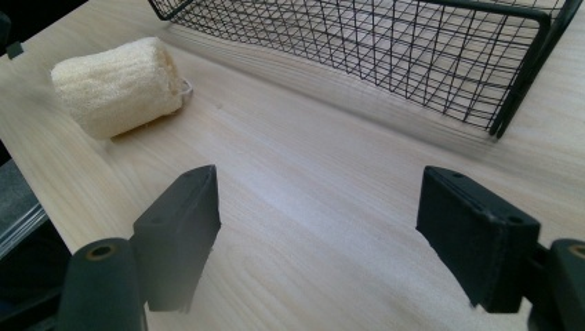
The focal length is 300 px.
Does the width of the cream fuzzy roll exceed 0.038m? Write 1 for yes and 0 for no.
1
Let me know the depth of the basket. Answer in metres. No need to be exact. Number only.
0.22
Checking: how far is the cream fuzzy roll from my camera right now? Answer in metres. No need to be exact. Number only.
0.22
